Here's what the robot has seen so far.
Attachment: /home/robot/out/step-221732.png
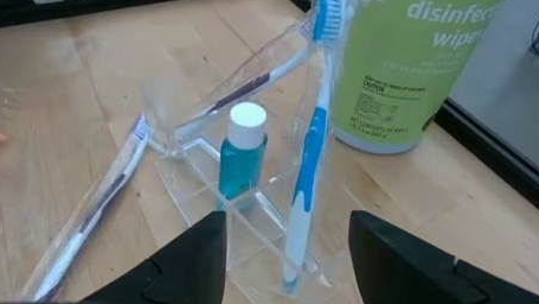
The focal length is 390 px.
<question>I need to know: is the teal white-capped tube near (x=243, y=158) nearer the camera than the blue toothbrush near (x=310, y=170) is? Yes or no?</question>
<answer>No</answer>
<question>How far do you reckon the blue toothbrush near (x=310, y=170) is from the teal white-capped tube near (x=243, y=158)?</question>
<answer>58 mm</answer>
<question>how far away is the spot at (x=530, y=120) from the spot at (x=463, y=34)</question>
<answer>2031 mm</answer>
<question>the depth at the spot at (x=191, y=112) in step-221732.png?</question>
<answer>370 mm</answer>
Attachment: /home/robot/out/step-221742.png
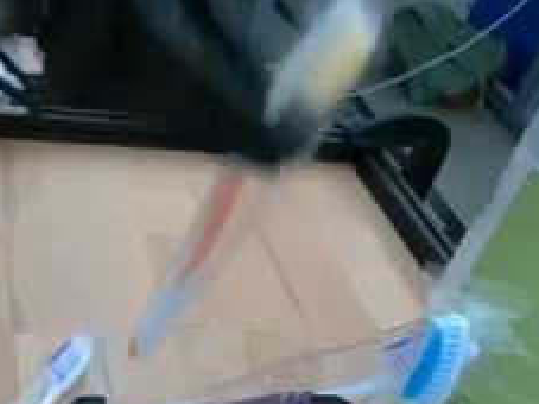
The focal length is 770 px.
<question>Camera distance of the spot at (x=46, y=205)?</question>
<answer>516 mm</answer>
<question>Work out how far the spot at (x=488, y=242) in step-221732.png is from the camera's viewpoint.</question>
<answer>306 mm</answer>
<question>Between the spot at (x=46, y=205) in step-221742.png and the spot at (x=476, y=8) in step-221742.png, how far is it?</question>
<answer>3170 mm</answer>
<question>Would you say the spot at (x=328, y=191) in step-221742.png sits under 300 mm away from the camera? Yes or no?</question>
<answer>No</answer>
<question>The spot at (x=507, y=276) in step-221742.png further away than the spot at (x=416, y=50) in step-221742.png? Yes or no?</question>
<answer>No</answer>
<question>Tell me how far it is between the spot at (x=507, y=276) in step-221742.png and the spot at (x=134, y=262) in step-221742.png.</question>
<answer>242 mm</answer>
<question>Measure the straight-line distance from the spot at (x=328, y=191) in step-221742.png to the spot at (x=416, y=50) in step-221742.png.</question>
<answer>2650 mm</answer>
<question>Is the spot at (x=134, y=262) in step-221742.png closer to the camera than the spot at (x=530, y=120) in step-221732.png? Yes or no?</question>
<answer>Yes</answer>
